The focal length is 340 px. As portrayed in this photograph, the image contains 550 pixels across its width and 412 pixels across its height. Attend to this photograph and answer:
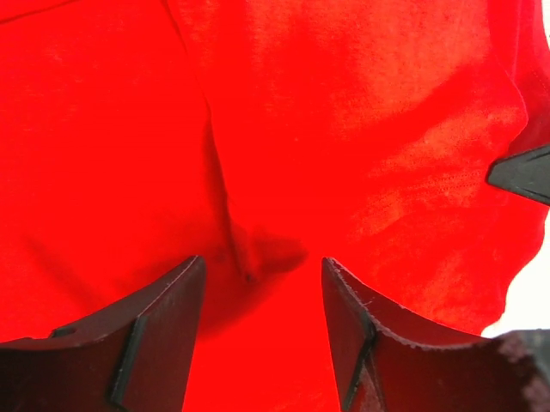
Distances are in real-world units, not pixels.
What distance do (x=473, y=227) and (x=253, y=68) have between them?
16.6 centimetres

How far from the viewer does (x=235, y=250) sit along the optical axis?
15.8 cm

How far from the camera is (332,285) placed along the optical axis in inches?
4.69

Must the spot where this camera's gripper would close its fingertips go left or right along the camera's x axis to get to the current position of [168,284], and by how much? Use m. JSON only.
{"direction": "left", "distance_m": 0.028}

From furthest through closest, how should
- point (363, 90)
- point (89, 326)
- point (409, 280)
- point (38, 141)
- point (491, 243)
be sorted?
1. point (491, 243)
2. point (409, 280)
3. point (363, 90)
4. point (38, 141)
5. point (89, 326)

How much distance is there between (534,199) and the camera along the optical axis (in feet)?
0.570

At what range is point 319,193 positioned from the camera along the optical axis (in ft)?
0.542

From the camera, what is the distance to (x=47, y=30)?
4.43 inches

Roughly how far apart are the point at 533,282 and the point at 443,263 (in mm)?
133

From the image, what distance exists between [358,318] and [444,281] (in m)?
0.155

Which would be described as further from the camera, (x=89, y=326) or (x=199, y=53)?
(x=199, y=53)

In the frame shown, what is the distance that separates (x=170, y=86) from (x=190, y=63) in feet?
0.040

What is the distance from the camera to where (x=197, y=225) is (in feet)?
0.491

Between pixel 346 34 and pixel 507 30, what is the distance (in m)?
0.109

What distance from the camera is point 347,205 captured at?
172mm

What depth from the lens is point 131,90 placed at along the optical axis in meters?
0.127

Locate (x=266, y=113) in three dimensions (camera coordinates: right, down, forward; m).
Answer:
(-0.006, -0.042, 0.146)

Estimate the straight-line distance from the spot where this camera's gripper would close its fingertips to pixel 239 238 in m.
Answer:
0.017

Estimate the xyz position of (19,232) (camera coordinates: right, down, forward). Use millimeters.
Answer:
(-97, 9, 123)

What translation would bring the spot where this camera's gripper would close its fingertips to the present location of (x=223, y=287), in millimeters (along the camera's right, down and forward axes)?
(-19, 13, 13)

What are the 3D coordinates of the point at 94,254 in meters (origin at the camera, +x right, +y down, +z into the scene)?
(-0.076, 0.019, 0.135)

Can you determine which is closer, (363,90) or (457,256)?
(363,90)

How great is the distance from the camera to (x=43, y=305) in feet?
0.435

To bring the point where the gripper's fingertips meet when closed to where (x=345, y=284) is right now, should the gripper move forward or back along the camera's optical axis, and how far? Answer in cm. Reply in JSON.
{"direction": "back", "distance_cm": 4.1}

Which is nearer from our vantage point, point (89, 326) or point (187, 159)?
point (89, 326)

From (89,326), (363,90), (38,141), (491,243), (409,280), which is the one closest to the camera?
(89,326)

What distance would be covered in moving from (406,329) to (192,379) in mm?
131
